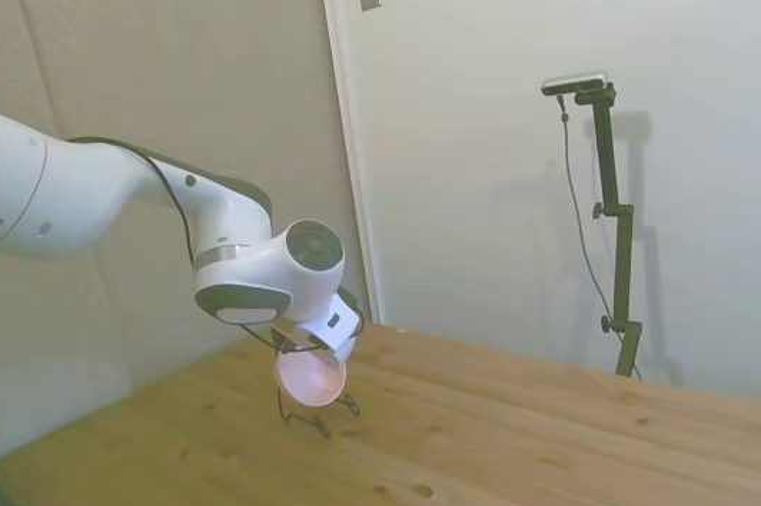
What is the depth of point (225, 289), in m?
0.634
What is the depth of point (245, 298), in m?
0.641
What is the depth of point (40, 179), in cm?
46.0
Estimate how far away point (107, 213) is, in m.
0.513
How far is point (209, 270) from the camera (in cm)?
64.3
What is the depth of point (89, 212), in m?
0.494
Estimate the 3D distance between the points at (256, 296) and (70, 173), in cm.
23.5
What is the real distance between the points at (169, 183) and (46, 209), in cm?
16.9
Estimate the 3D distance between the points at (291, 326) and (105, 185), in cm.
31.1
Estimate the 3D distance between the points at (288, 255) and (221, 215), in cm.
10.9
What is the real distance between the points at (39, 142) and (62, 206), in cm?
5.6
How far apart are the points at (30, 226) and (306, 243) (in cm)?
27.0
